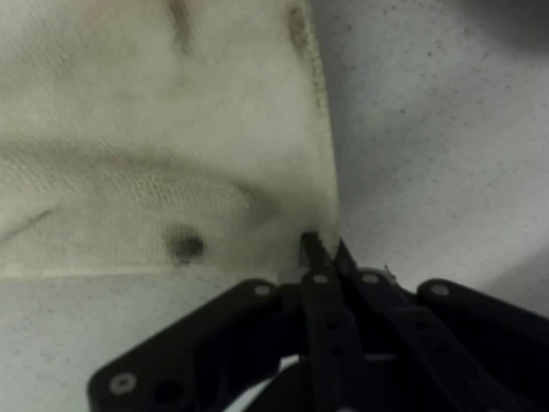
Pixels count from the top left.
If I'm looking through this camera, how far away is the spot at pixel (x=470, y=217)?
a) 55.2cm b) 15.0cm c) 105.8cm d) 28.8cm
d

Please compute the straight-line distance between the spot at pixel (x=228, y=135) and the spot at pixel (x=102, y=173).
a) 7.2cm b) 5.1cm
b

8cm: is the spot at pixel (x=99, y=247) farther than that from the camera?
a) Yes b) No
a

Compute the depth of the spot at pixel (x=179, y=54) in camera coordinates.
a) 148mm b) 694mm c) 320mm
a

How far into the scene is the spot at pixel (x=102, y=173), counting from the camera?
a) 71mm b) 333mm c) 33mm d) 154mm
d

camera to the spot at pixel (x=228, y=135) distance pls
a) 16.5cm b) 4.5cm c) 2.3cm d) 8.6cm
a

